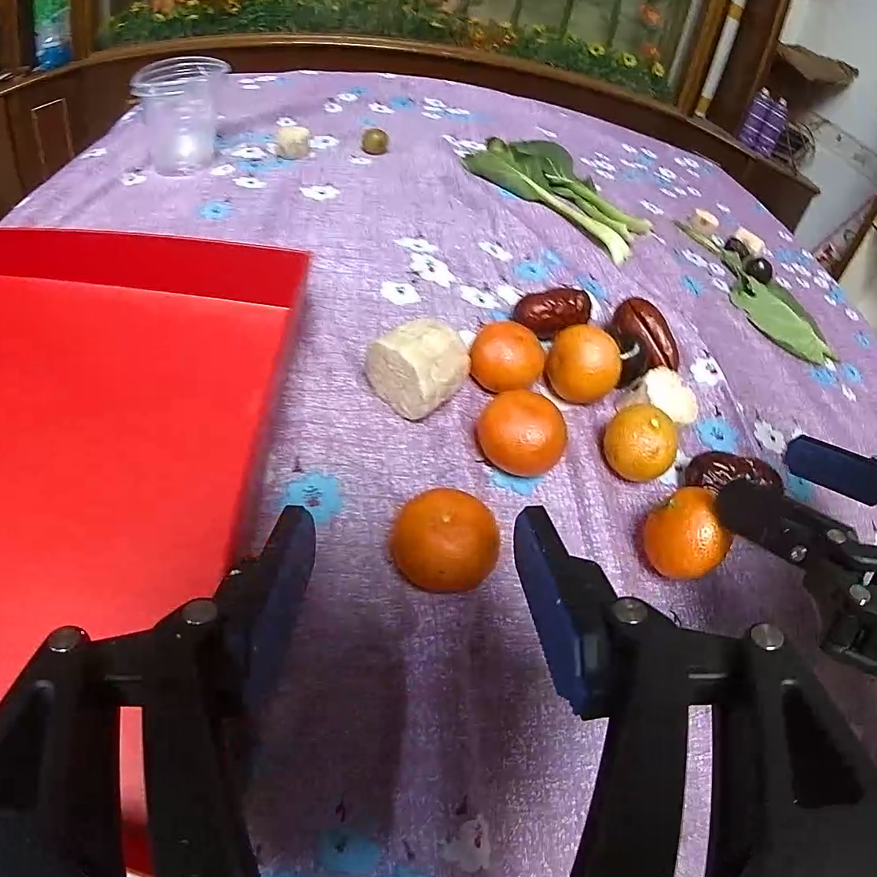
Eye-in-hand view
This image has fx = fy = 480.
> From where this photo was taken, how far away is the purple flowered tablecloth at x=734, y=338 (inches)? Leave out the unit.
11.3
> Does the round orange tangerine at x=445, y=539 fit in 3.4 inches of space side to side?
yep
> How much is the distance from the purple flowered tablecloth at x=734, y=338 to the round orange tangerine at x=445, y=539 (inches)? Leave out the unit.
10.9
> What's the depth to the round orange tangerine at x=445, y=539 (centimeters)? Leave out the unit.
13.8
